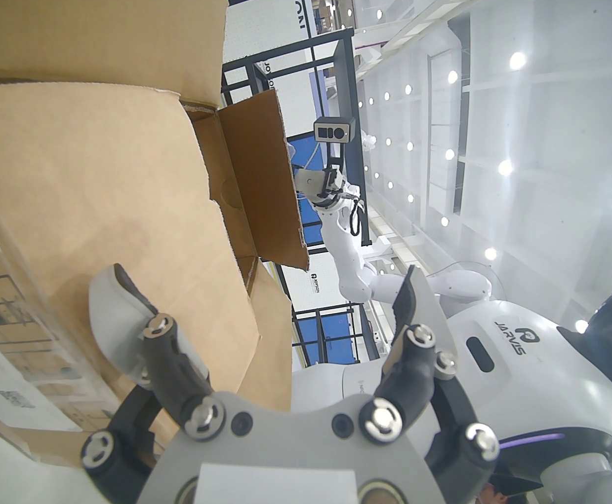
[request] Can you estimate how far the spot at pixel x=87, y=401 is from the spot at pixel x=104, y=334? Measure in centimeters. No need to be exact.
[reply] Best guess: 8cm.
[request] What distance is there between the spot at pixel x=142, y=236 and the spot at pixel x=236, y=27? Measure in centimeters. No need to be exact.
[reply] About 326cm apart.
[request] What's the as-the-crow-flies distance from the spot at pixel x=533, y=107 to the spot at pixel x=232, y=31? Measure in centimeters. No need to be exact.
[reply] I'd say 396cm.
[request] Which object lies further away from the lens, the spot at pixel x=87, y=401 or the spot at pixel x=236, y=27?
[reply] The spot at pixel x=236, y=27 is further.
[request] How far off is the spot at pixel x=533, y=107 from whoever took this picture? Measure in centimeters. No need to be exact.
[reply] 313cm or so.
